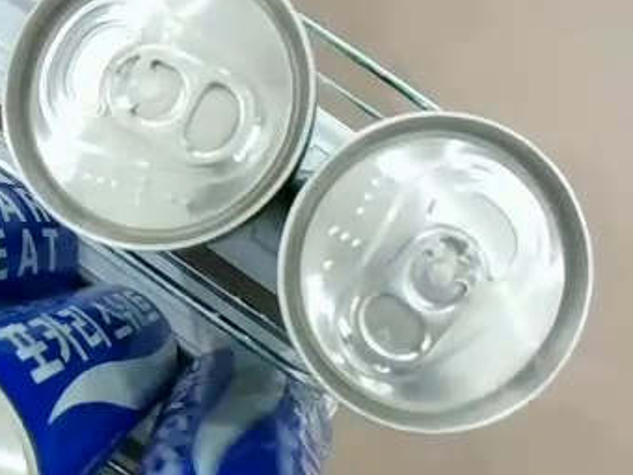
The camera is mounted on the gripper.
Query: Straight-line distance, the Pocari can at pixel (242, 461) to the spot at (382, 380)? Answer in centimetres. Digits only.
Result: 3.4
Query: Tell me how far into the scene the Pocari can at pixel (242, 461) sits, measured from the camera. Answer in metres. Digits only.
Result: 0.121
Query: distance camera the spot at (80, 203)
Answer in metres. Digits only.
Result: 0.106
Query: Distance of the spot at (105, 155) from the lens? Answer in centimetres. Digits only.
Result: 10.5
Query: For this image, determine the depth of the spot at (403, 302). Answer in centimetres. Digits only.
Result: 10.6
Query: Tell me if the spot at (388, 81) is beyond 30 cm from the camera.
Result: no
